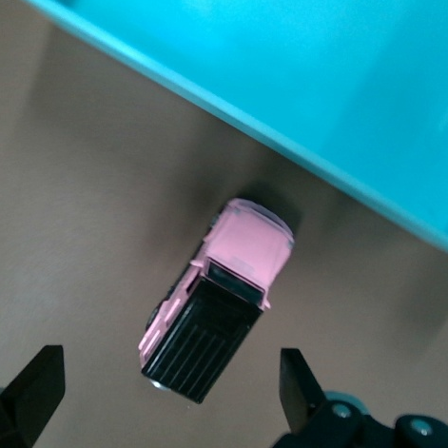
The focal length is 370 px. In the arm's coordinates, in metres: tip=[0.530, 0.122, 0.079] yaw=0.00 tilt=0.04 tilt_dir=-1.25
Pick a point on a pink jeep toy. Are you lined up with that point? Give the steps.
Pink jeep toy: pixel (216, 300)
Going straight down, the gripper lands at: (176, 344)
Error right in the picture ≈ 0.019 m
Error up in the picture ≈ 0.021 m
Picture right, in the arm's axes = (cos(yaw), sin(yaw)) = (cos(0.00), sin(0.00)) = (1.000, 0.000)
Picture up, in the arm's axes = (-sin(yaw), cos(yaw)) = (0.000, 1.000)
Move = error right × picture right + error up × picture up = 0.019 × (1.000, 0.000) + 0.021 × (0.000, 1.000) = (0.019, 0.021) m
New position = tip + move = (0.530, 0.122) + (0.019, 0.021) = (0.549, 0.143) m
Length of the move = √(0.019² + 0.021²) = 0.028 m
Lined up (within 0.02 m)? 0.028 ≥ 0.02, so no
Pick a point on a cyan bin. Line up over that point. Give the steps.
Cyan bin: pixel (349, 77)
Going straight down, the gripper lands at: (176, 344)
Error right in the picture ≈ 0.102 m
Error up in the picture ≈ 0.132 m
Picture right, in the arm's axes = (cos(yaw), sin(yaw)) = (cos(0.00), sin(0.00)) = (1.000, 0.000)
Picture up, in the arm's axes = (-sin(yaw), cos(yaw)) = (0.000, 1.000)
Move = error right × picture right + error up × picture up = 0.102 × (1.000, 0.000) + 0.132 × (0.000, 1.000) = (0.102, 0.132) m
New position = tip + move = (0.530, 0.122) + (0.102, 0.132) = (0.632, 0.254) m
Length of the move = √(0.102² + 0.132²) = 0.167 m
Already lined up (within 0.02 m)? 0.167 ≥ 0.02, so no
